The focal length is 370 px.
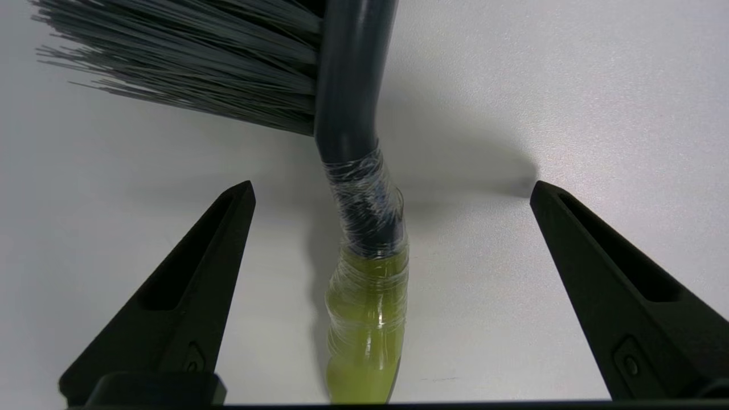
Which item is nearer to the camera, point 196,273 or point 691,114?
point 196,273

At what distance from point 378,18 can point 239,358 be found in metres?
0.16

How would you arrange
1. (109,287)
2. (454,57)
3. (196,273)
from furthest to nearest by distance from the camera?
(109,287)
(454,57)
(196,273)

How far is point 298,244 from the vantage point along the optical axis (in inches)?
5.74

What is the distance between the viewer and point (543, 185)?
0.12 m

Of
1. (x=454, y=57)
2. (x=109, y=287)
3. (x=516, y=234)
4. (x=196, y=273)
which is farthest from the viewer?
(x=109, y=287)

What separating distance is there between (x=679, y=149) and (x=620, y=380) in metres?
0.09

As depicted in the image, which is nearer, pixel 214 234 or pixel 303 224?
pixel 214 234

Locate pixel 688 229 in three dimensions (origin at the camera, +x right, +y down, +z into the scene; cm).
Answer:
(11.7, 0.7, 13.4)

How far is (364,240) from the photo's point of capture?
107mm

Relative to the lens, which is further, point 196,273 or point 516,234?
point 516,234

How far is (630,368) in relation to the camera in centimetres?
7.5

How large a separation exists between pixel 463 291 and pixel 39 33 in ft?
0.57

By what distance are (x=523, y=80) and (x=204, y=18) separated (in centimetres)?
9.2

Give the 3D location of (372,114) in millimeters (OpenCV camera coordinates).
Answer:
(1, -24, 91)

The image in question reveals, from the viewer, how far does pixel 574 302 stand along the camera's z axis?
0.320ft

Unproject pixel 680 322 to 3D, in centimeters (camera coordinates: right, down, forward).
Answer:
(5.8, 2.1, 6.7)

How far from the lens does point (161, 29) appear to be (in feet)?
0.26

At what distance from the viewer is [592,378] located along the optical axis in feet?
0.55

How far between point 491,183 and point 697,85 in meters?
0.07

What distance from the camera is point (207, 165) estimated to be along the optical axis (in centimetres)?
13.4

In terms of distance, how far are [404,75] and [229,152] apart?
0.07m

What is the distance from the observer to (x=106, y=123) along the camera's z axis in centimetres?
13.0
